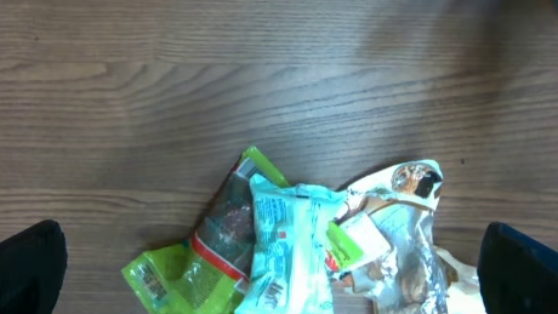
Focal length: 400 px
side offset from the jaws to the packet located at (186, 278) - left 6.9 cm
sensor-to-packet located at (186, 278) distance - 33.5 cm
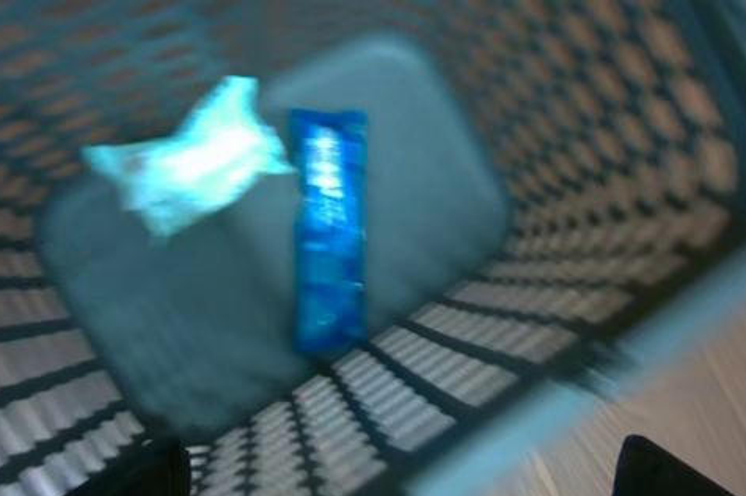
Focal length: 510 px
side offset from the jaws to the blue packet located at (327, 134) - left 5.4 cm
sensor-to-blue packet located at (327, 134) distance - 41.0 cm
